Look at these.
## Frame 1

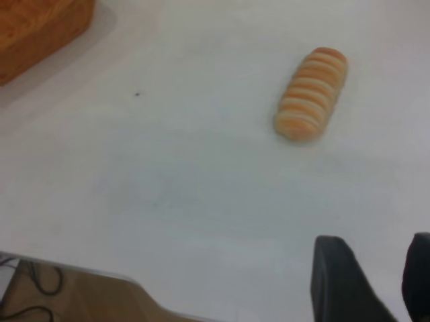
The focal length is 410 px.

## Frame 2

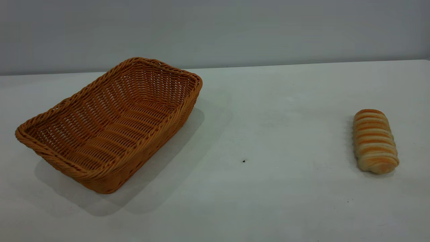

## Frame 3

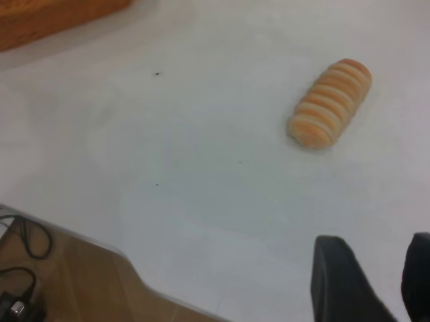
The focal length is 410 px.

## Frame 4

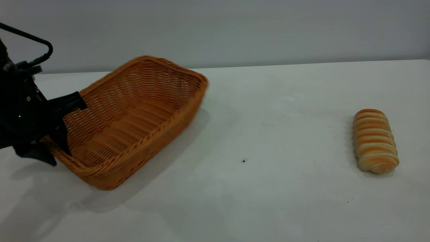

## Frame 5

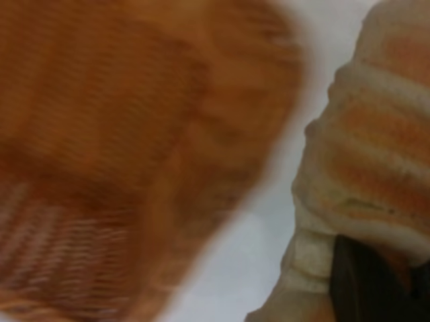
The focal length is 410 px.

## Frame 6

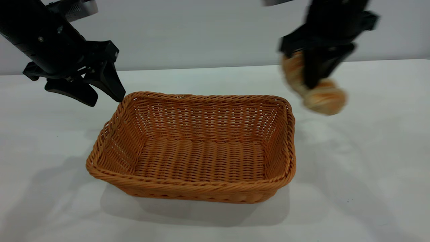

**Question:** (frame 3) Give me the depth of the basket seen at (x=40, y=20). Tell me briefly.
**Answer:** 21.8 inches.

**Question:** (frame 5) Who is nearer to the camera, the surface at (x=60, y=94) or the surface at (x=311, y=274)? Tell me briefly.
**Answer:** Pretty sure it's the surface at (x=311, y=274).

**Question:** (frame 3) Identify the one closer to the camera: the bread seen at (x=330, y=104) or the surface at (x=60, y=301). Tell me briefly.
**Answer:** the bread seen at (x=330, y=104)

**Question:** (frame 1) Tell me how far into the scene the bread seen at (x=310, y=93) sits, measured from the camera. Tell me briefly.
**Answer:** Approximately 19.3 inches.

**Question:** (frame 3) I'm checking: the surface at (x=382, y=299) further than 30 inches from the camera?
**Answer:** no

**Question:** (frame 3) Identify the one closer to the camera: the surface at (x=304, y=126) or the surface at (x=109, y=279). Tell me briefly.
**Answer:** The surface at (x=304, y=126) is closer to the camera.

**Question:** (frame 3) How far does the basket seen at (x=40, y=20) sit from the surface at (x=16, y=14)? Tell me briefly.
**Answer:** Estimated: 1.3 inches.

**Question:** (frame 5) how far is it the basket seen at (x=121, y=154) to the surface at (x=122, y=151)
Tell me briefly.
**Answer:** About 0.1 inches, straight-line.

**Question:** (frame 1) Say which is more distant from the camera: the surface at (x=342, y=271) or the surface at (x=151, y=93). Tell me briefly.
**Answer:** The surface at (x=151, y=93).

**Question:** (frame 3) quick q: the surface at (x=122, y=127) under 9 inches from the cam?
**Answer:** no

